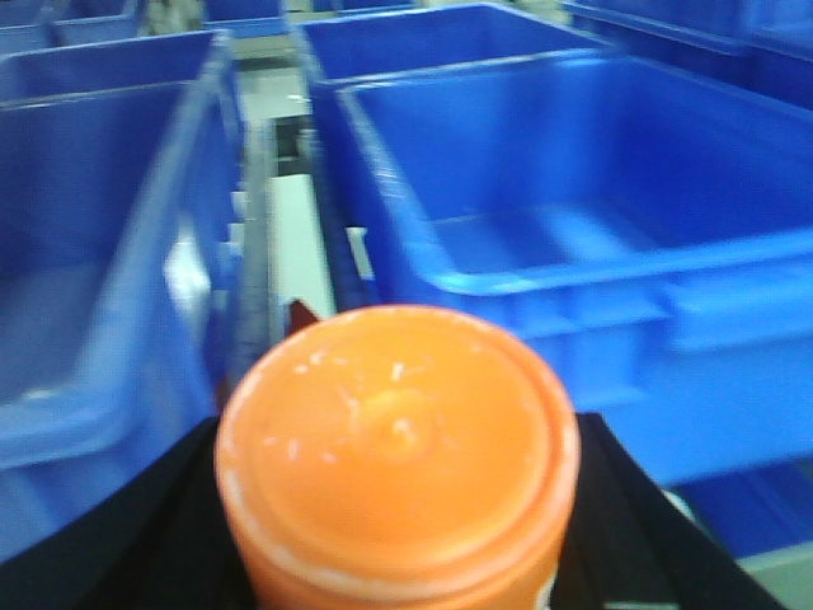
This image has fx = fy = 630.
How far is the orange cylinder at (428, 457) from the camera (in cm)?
8.3
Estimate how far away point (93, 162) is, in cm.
60.3
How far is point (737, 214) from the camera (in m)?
0.528
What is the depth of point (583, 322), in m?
0.284
